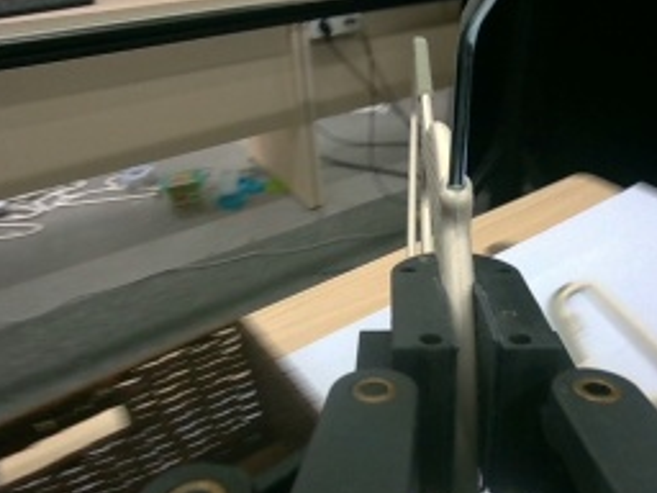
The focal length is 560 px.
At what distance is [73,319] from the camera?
5.065ft

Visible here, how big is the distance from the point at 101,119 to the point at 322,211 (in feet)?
2.31

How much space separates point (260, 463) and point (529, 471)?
1.242 feet

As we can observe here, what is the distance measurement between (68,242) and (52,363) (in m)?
0.56

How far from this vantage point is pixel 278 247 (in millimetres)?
1688

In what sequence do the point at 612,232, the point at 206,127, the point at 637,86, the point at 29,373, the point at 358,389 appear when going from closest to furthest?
the point at 358,389
the point at 612,232
the point at 637,86
the point at 29,373
the point at 206,127

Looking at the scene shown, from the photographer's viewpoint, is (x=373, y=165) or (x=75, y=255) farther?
(x=373, y=165)

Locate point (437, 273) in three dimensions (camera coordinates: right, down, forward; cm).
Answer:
(2.1, 0.5, 10.7)

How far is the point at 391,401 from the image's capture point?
6.9cm

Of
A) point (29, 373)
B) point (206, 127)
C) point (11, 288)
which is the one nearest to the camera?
point (29, 373)

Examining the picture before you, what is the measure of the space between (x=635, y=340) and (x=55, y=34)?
1.16 meters

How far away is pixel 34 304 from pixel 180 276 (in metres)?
0.39

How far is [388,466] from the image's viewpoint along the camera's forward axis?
0.06 metres

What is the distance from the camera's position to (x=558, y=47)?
44.55 inches

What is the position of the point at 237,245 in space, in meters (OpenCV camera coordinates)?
(-0.268, -0.003, 1.746)

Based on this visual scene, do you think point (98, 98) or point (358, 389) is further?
point (98, 98)

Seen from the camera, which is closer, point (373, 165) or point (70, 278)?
point (70, 278)

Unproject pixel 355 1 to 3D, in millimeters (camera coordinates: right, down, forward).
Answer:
(69, -587, 1351)

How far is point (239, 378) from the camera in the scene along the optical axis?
0.42m

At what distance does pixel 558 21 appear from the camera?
110.7 centimetres

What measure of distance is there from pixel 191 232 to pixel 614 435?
187.3 cm

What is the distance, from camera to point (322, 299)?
0.57 meters

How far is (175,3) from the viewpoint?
1257 millimetres
